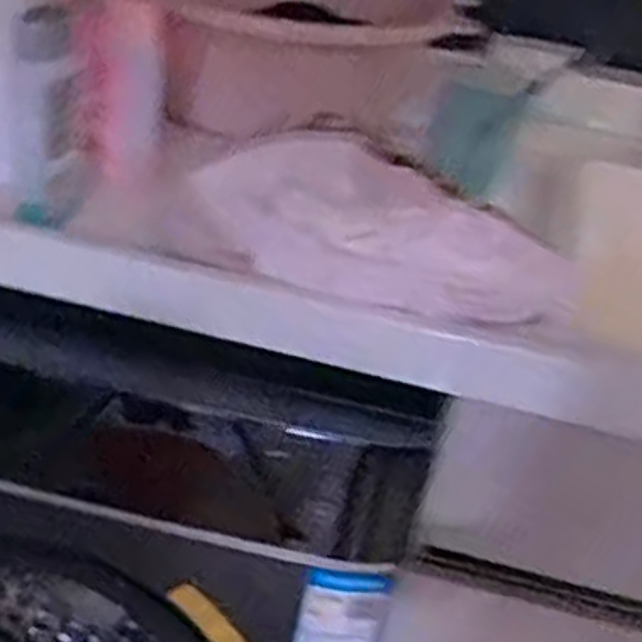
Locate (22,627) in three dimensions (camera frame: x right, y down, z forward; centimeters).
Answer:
(-39.7, 40.9, 126.2)

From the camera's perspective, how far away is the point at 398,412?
0.756 metres

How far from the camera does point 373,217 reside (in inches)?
29.12

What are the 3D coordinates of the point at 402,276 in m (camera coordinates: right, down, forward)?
(0.057, -0.030, 0.739)

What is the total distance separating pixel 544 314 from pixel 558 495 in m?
0.143

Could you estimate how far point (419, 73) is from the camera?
38.21 inches

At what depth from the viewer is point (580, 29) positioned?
135.2 centimetres

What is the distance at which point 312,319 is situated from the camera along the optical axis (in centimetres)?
73.9

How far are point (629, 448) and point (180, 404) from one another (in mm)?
330

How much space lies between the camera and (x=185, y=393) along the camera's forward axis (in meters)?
0.747

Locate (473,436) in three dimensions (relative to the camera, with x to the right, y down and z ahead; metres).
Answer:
(0.115, 0.089, 0.772)

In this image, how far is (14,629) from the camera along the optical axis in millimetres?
1257

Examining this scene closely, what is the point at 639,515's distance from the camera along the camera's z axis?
0.792 meters

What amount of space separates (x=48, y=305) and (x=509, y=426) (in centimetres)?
36.5

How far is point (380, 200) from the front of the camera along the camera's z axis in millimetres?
743

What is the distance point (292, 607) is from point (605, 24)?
86.8 centimetres
